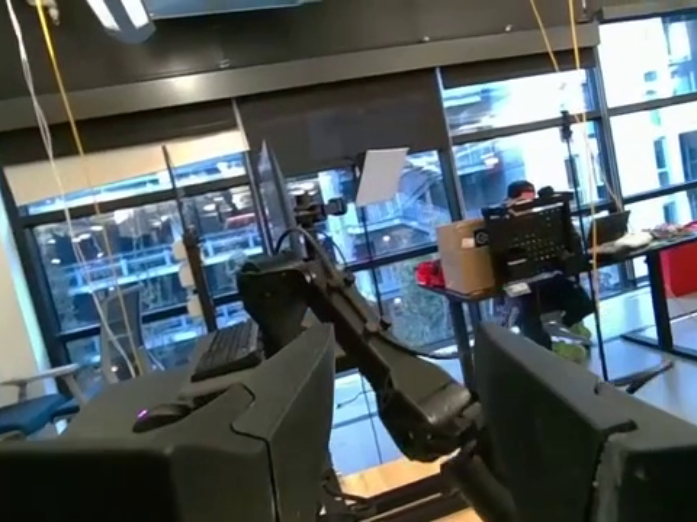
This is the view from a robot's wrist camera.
The distance from the camera to pixel (60, 360) comes out to 3.34 m.
The distance of pixel (60, 360) from pixel (87, 338) is about 0.23 m.
The distance between the lens and pixel (87, 338) is 3.38 m.
From where the picture was taken, pixel (612, 345) is about 3.11 m away.
